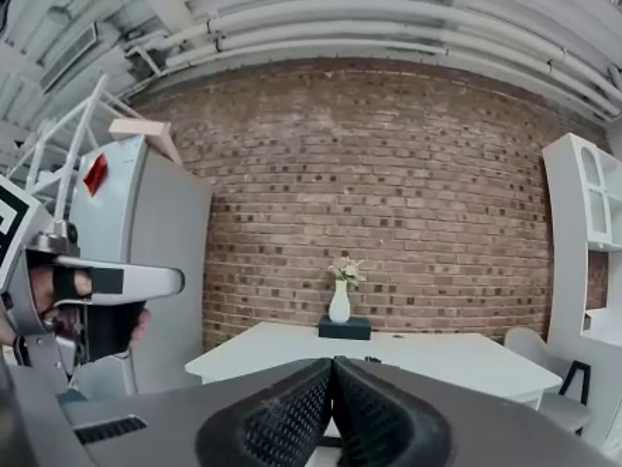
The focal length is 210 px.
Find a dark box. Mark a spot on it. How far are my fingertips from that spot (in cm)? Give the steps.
Where the fingertips would meet: at (319, 354), depth ≈ 10.7 cm
Dark box: at (358, 329), depth ≈ 97.0 cm
Forward = object depth - fingertip depth = 97.0 - 10.7 = 86.3 cm
Right of the fingertips ≈ 13.3 cm
Down from the fingertips ≈ 30.3 cm
Total distance = √(forward² + right² + down²) = √(86.3² + 13.3² + 30.3²) = 92.4 cm
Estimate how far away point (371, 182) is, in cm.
117.3
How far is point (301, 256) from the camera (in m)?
1.18
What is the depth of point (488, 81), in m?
1.16
